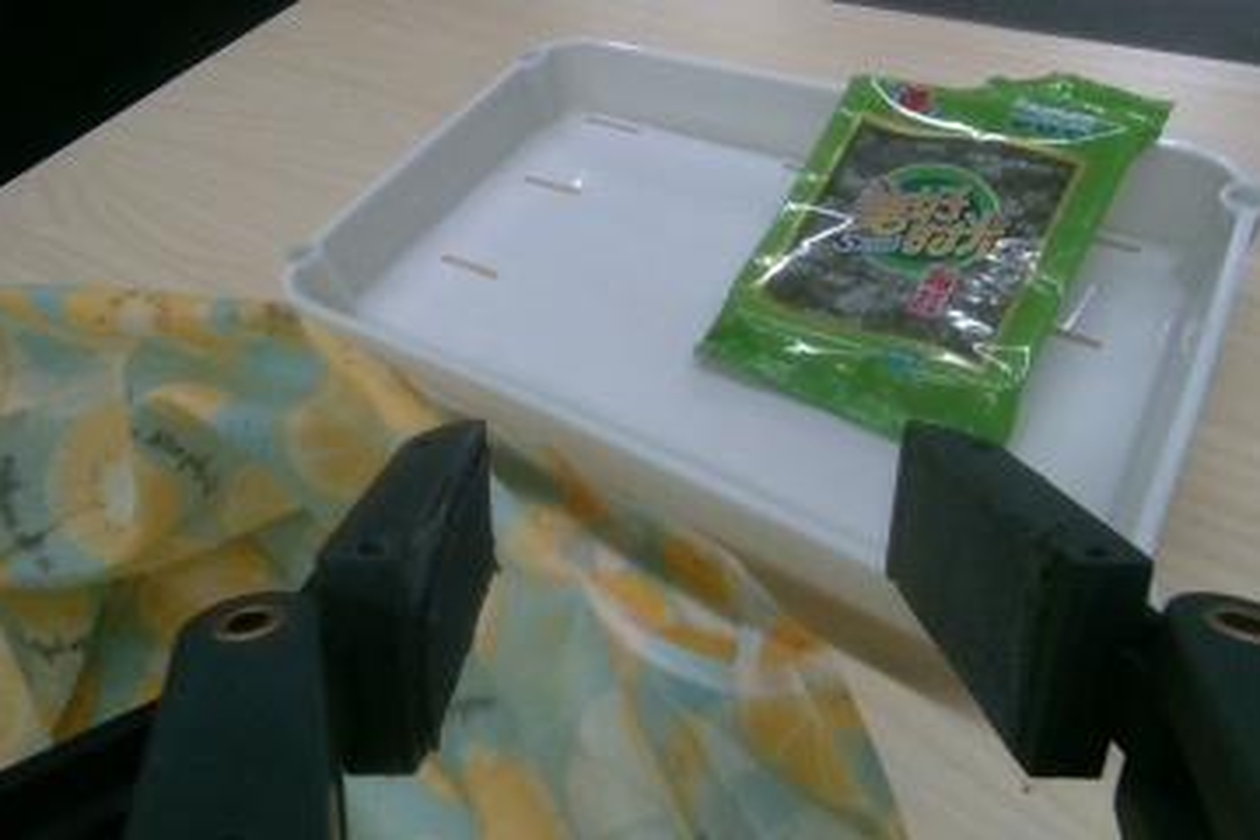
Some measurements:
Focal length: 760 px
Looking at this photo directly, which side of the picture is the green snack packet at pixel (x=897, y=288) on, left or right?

right

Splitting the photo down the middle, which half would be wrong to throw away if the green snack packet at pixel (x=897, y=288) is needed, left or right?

right

